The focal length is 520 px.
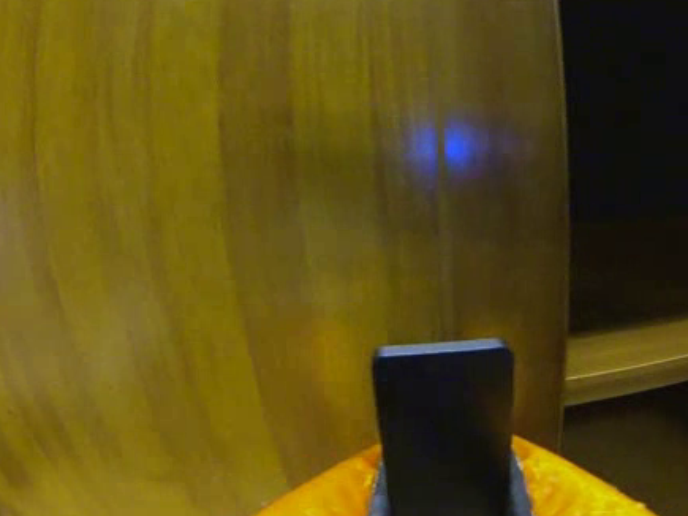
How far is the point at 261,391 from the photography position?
14.0cm

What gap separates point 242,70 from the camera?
114mm

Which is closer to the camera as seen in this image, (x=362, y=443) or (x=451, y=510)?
(x=451, y=510)

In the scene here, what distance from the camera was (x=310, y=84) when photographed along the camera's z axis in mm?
115

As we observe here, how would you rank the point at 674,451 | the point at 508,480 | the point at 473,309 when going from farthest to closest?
the point at 674,451 > the point at 473,309 > the point at 508,480

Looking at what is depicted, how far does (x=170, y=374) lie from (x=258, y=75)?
0.313 feet

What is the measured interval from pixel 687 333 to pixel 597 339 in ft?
0.111

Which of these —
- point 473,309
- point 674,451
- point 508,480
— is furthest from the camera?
point 674,451

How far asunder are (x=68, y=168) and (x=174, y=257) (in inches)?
1.63

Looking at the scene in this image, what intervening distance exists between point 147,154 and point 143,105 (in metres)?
0.014

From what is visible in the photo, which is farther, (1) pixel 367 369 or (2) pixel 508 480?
(1) pixel 367 369

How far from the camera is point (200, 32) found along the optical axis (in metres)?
0.111

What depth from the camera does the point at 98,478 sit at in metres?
0.157

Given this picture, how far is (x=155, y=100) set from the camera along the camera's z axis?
0.383 ft

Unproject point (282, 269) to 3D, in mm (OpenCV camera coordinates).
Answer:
(-16, 4, 128)

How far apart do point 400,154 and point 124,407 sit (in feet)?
0.396

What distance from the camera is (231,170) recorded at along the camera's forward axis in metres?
0.121

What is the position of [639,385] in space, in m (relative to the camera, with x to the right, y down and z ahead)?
(0.088, 0.047, 0.132)

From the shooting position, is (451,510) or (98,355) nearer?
(451,510)

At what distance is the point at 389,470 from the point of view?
109 millimetres

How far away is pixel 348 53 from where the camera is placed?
0.369 ft

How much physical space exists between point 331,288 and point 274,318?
0.060 ft

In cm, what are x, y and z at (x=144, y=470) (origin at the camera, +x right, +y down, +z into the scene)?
(-7.3, 8.3, 15.3)
